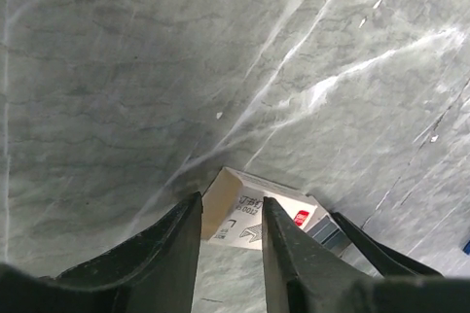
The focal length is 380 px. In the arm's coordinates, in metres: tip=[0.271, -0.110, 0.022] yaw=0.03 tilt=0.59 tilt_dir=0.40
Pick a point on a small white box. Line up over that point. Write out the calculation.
Small white box: at (234, 198)
Where the gripper would land: (231, 202)
Offset right in the image ≈ 0.001 m
Offset up in the image ≈ 0.001 m
Image right, in the arm's axes = (cos(yaw), sin(yaw)) = (cos(0.03), sin(0.03)) = (1.000, 0.030)
Image up, in the arm's axes = (-sin(yaw), cos(yaw)) = (-0.030, 1.000)
Move = offset right × image right + offset up × image up = 0.001 × (1.000, 0.030) + 0.001 × (-0.030, 1.000) = (0.001, 0.001) m
New position = tip + move = (0.271, -0.110) + (0.001, 0.001) = (0.272, -0.109) m
Distance to move = √(0.001² + 0.001²) = 0.001 m
Lined up before moving (within 0.02 m)? 0.001 < 0.02, so yes
